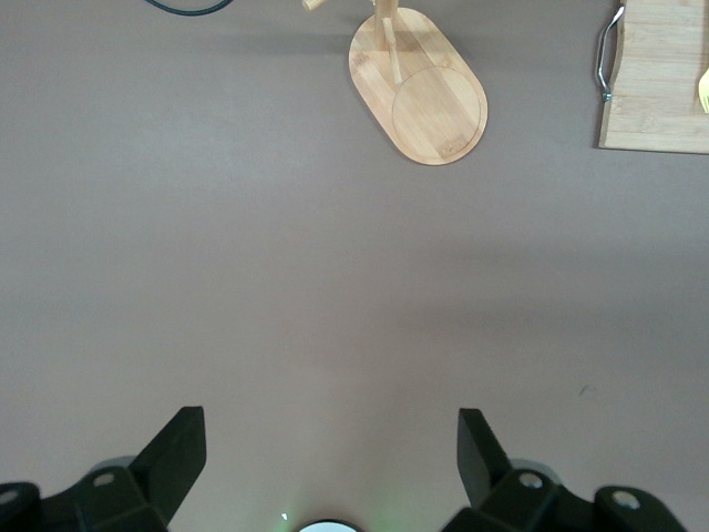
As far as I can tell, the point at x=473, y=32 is 57 centimeters from the camera.
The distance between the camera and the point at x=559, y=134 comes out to 59 centimeters.
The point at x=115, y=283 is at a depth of 64 centimeters.
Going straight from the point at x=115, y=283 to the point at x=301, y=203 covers 31 centimeters.
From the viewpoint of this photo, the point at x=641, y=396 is 66 centimeters away.
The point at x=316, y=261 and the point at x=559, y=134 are 38 centimeters apart.
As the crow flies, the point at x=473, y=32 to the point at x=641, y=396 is 59 centimeters.
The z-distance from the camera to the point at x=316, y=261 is 63 centimeters.
